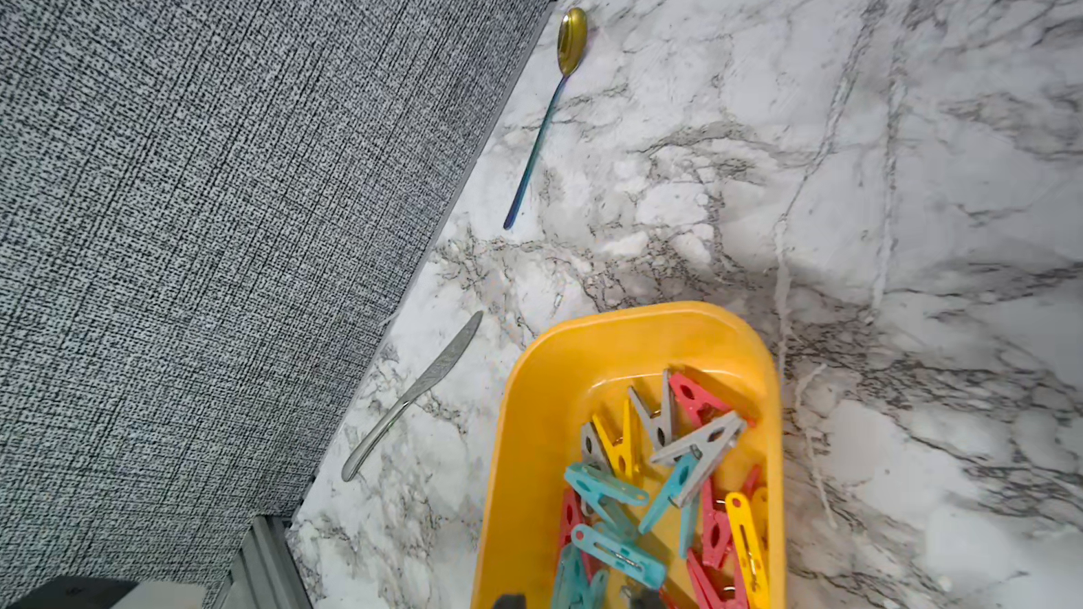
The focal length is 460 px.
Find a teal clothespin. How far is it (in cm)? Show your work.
Location: (613, 551)
Edge pixels: (573, 528), (664, 578)
Size in pixels = √((664 - 573)² + (578 - 528)²) = 104 px
Physical size ≈ 5.9 cm
Distance from the camera = focal length · physical size / size in pixels = 460 · 5.9 / 104 = 26.1 cm
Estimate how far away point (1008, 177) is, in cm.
22.6
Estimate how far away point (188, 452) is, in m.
0.503
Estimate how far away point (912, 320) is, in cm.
23.3
